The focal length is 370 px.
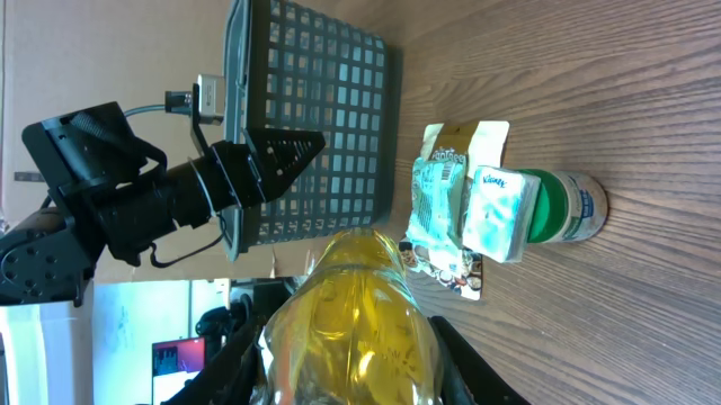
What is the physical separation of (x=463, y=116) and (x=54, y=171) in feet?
1.487

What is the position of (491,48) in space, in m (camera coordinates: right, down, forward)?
(0.170, -0.193, 0.460)

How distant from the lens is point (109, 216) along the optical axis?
0.307 m

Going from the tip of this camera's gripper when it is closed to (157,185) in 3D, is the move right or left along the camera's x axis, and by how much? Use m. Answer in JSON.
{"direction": "left", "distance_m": 0.178}

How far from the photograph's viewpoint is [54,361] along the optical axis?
31.3 cm

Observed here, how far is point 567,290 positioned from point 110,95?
0.937 meters

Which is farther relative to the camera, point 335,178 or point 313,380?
point 335,178

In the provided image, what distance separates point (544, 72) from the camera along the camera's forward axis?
0.391 metres

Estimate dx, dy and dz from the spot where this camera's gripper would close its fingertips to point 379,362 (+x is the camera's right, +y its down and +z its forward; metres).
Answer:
(0.004, -0.003, -0.023)

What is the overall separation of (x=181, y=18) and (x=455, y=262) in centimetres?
83.7

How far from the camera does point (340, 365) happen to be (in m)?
0.071

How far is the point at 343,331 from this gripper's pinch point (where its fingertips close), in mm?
22

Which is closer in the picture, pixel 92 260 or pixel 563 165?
pixel 92 260

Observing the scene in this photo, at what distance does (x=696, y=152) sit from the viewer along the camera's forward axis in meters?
0.274

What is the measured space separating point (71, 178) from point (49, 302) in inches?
4.09

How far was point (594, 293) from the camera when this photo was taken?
340mm

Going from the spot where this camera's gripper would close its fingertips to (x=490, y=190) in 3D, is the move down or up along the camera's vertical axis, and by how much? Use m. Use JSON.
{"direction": "up", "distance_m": 0.043}

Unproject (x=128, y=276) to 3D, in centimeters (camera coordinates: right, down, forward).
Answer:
(-50.5, 16.7, 80.1)

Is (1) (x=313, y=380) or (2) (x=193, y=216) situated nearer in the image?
(1) (x=313, y=380)

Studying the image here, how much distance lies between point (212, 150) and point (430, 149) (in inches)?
12.24

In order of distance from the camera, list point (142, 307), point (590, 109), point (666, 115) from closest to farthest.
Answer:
point (666, 115)
point (590, 109)
point (142, 307)

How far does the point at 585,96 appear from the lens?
1.153ft

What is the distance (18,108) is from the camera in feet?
2.405

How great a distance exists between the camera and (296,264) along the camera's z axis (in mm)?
1047

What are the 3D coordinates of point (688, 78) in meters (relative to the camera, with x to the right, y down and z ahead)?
(0.256, -0.095, 0.279)

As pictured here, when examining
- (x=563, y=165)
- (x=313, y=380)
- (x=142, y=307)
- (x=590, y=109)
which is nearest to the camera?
(x=313, y=380)

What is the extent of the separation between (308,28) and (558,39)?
13.49 inches
